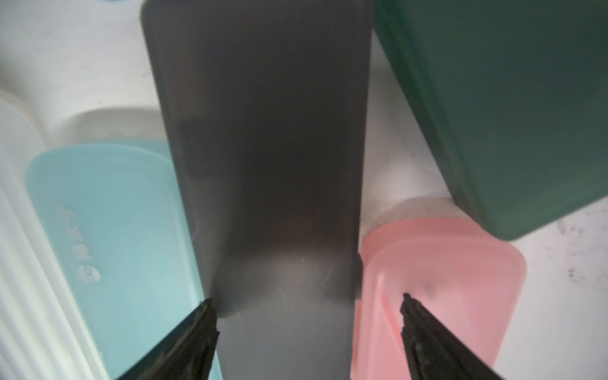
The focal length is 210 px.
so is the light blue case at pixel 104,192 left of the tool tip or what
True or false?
true
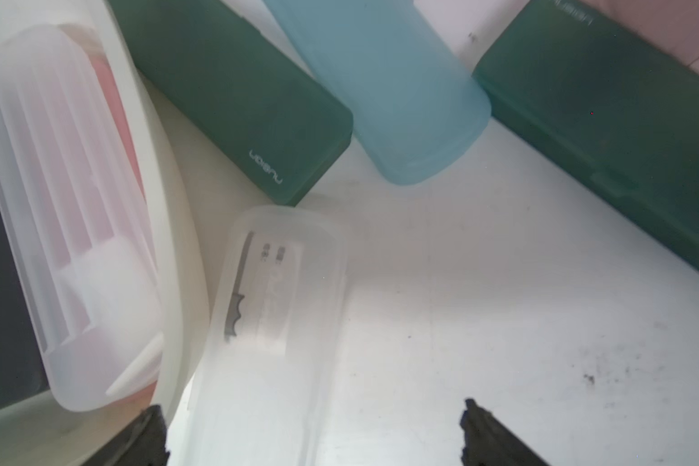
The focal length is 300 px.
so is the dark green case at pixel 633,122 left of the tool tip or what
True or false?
false
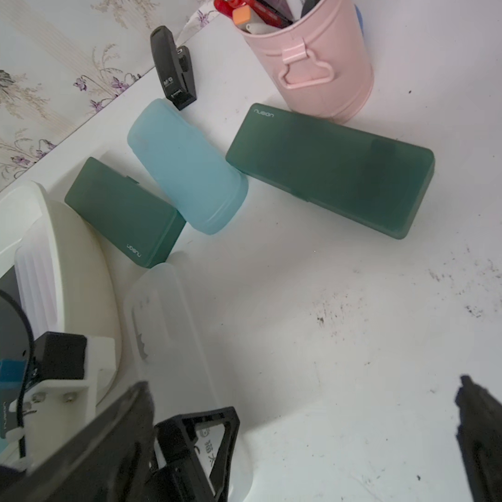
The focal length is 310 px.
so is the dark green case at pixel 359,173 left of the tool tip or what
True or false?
false
